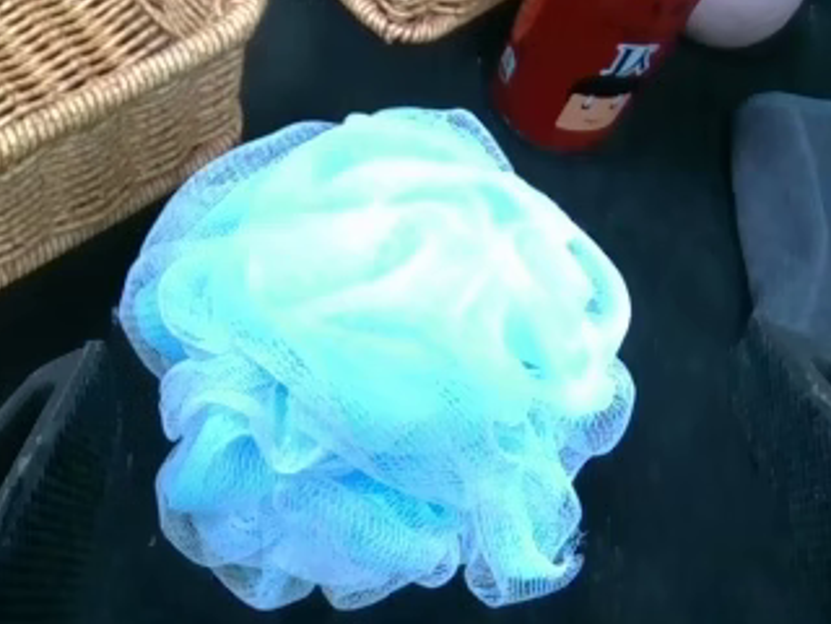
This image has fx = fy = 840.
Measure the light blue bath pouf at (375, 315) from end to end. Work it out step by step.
Physical size ≈ 12.9 cm
Edge pixels: (369, 116), (384, 596)
Apparent size = √((384 - 369)² + (596 - 116)²) = 480 px
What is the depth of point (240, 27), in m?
0.26
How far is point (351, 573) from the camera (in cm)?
21.7
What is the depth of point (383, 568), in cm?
21.3
